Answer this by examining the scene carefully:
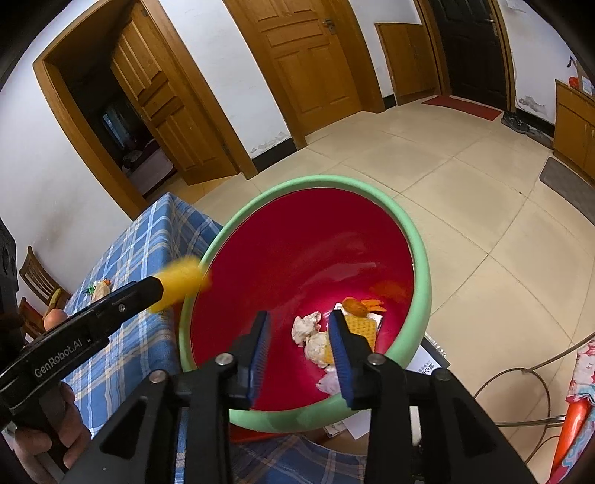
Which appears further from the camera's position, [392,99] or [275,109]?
[392,99]

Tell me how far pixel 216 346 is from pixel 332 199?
0.689 ft

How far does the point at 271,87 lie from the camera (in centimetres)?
125.6

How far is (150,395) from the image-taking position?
0.054m

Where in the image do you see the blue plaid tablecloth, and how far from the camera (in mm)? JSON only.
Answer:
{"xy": [149, 238], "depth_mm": 310}

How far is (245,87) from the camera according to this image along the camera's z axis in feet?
3.893

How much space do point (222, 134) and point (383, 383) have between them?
64.51 inches

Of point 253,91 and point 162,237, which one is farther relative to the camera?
point 253,91

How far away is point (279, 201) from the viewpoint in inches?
10.53

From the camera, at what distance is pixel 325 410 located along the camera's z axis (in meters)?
0.106

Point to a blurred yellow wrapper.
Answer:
[182,279]

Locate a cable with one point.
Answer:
(537, 366)

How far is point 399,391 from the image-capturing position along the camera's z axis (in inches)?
2.30

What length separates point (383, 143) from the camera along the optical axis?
1.308m

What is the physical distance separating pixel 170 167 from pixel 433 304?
11.461 ft

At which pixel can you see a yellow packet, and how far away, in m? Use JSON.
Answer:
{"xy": [361, 328], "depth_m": 0.341}

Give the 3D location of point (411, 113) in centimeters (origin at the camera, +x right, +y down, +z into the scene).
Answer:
(98.3, -125.8, 151.1)

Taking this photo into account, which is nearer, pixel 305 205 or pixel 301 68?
pixel 305 205

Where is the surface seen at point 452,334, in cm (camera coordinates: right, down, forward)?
(45.2, 22.2, 53.2)

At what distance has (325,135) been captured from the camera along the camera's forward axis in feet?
5.460

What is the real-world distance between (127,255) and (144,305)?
0.271 m
